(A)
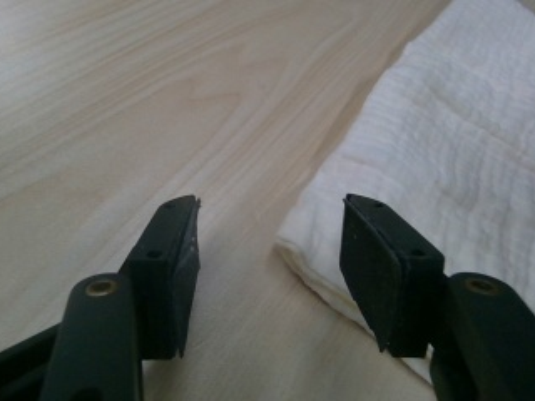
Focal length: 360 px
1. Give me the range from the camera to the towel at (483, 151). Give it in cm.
20.2 cm
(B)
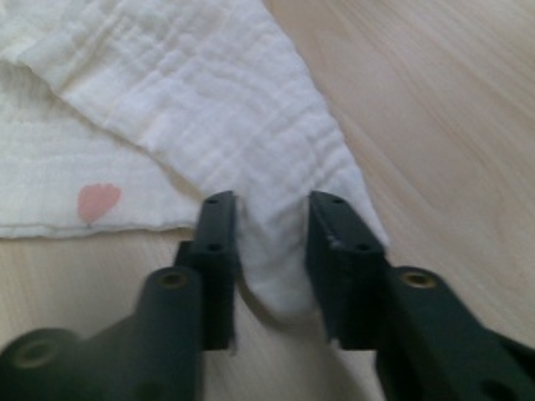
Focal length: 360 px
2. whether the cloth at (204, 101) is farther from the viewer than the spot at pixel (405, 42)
No
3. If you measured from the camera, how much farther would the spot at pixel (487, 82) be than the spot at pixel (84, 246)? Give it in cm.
4.6 cm
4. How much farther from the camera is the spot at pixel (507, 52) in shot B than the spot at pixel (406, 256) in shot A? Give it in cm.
9.2 cm
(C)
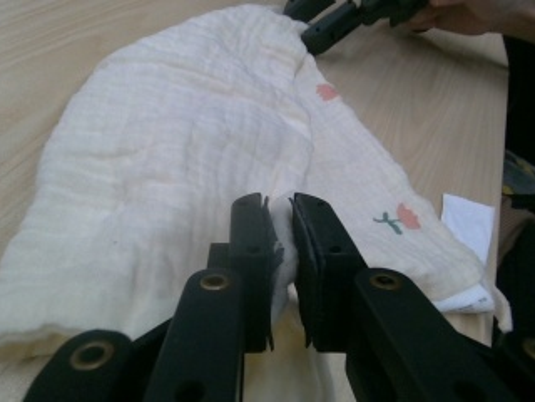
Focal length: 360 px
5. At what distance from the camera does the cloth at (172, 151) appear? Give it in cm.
13.3 cm
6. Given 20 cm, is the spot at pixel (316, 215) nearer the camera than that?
Yes
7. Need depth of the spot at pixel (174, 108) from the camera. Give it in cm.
15.7 cm
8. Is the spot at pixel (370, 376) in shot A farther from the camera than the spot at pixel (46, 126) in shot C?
No
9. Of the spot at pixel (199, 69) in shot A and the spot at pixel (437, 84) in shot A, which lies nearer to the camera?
The spot at pixel (199, 69) in shot A
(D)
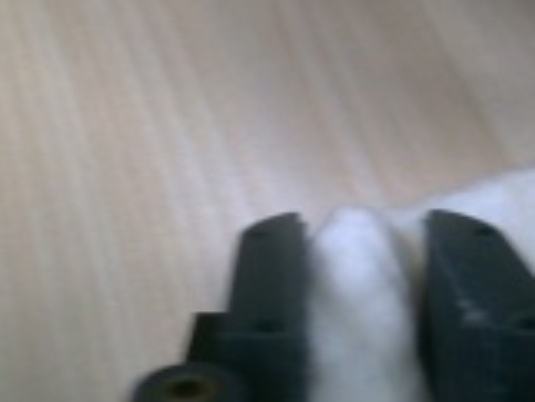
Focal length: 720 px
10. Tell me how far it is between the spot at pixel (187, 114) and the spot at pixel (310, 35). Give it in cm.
2.9 cm
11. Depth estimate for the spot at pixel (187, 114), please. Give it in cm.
13.3 cm
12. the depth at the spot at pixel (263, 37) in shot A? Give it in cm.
20.4 cm
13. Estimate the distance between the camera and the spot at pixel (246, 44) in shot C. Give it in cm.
21.6 cm
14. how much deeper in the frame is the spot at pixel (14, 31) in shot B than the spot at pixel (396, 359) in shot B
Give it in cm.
5.4 cm
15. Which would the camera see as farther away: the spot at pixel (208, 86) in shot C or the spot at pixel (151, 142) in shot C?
The spot at pixel (208, 86) in shot C
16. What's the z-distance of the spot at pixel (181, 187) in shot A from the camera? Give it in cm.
14.1 cm
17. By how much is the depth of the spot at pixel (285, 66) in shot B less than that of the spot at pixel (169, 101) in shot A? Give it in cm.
5.2 cm
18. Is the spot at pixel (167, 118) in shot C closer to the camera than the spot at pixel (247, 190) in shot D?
No
